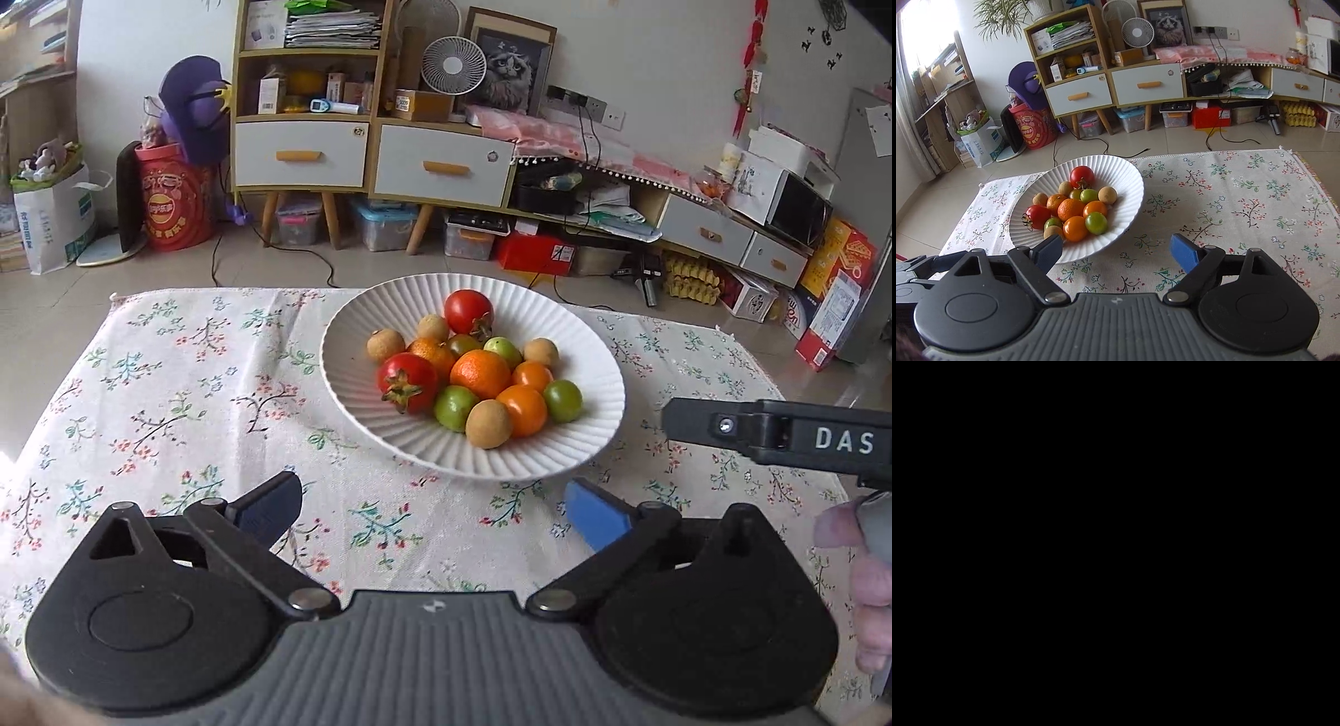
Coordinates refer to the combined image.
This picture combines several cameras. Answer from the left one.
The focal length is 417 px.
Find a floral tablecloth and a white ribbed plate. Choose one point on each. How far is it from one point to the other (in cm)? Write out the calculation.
Floral tablecloth: at (167, 391), depth: about 26.0 cm
White ribbed plate: at (358, 391), depth: about 24.5 cm
Difference across the image: about 14.9 cm
Depth difference = 26.0 - 24.5 = 1.5 cm
Total distance = sqrt(difference across the image^2 + depth difference^2) = sqrt(14.9^2 + 1.5^2) = 15.0 cm
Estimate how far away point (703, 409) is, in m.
0.134
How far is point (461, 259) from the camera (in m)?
1.210
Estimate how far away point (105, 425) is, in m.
0.226
